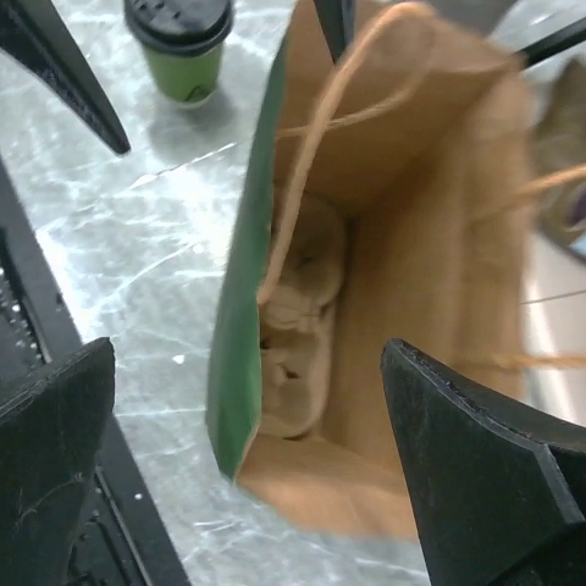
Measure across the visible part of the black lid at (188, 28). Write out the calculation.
Actual span ≈ 8.1 cm
Edge pixels: (130, 28), (231, 28)
Span in pixels = 231 - 130 = 101 px
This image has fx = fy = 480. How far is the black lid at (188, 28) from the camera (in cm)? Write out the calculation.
Distance = focal length * actual span / span in pixels = 480 * 8.1 / 101 = 38.5 cm
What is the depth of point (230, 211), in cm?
47.5
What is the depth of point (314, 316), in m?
0.435
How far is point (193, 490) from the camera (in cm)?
42.8
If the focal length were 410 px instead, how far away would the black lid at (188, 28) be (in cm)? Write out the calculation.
Distance = focal length * actual span / span in pixels = 410 * 8.1 / 101 = 32.9 cm
